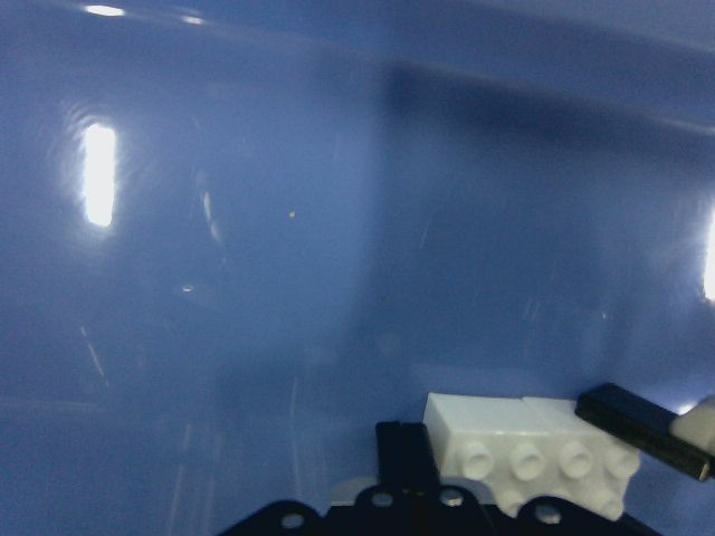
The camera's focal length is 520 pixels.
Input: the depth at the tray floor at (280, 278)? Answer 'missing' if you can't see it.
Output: 14.1 cm
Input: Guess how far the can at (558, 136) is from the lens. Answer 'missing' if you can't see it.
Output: missing
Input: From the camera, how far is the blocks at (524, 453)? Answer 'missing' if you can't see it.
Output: 14.3 cm
